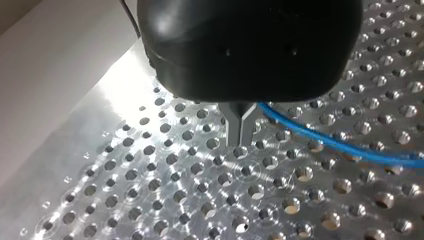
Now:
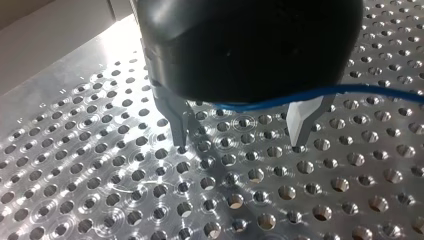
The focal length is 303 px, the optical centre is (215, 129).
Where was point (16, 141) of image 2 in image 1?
[94, 179]
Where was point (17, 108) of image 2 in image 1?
[76, 142]
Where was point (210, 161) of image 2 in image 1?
[330, 160]
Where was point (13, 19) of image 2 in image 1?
out of view
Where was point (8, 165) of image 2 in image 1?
[97, 208]
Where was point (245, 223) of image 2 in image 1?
[406, 221]
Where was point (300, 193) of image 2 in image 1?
out of view
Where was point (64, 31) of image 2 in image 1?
[39, 50]
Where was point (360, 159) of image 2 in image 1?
out of view
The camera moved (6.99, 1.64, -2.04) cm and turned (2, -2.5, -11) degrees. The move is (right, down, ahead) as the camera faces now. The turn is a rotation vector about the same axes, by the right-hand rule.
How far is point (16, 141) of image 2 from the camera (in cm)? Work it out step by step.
In image 1: (94, 179)
Lens distortion: small
With the camera's turn undone = (94, 179) rotated by (-2, 2.5, 11) degrees = (100, 166)
Shift in x = 100 − 16 = 84 px
Pixels from centre = 100 − 215 = -115 px
Depth = (focal length × move right − pixels from centre × move ahead) / shift = (303 × 6.99 − (-115) × (-2.04)) / 84 = (2117.97 − 234.6) / 84 = 1883.37 / 84 = 22.4 cm
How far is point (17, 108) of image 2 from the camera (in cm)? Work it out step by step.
In image 1: (76, 142)
Lens distortion: small
With the camera's turn undone = (76, 142) rotated by (-2, 2.5, 11) degrees = (91, 127)
Shift in x = 91 − 17 = 74 px
Pixels from centre = 91 − 215 = -124 px
Depth = (focal length × move right − pixels from centre × move ahead) / shift = (303 × 6.99 − (-124) × (-2.04)) / 74 = (2117.97 − 252.96) / 74 = 1865.01 / 74 = 25.2 cm
